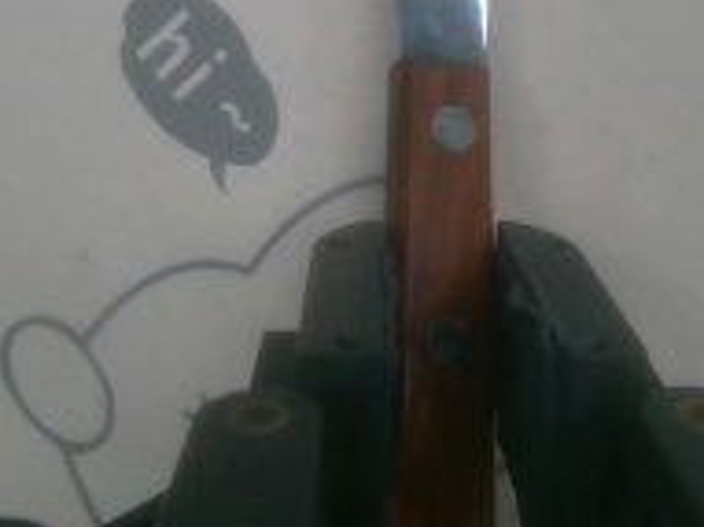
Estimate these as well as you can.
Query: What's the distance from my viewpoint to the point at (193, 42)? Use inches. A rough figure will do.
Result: 5 inches
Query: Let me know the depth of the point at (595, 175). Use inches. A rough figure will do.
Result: 5 inches
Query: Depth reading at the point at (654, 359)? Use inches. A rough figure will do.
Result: 5 inches
